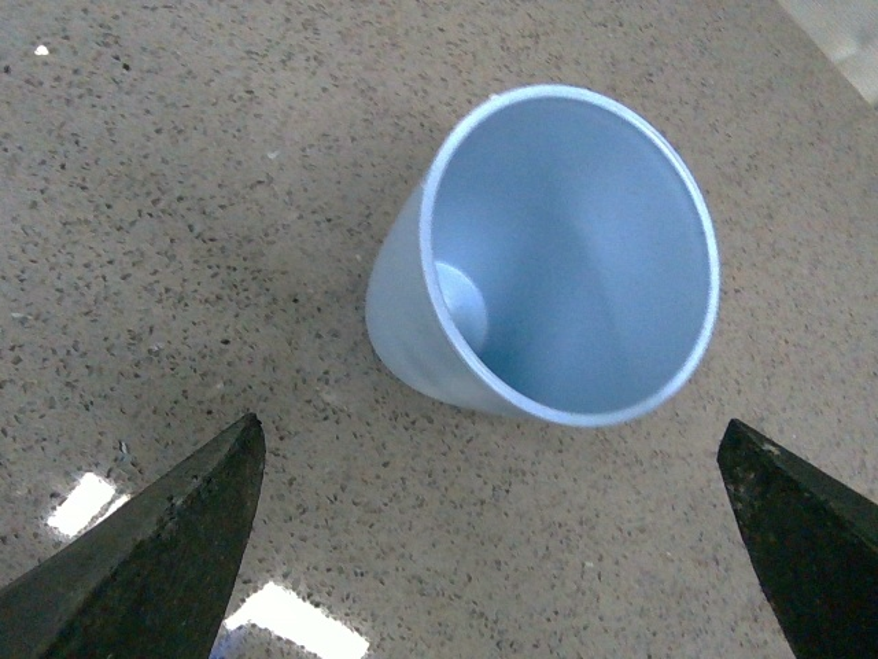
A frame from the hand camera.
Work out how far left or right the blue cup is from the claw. 0.029 m to the right
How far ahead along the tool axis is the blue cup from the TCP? 0.100 m
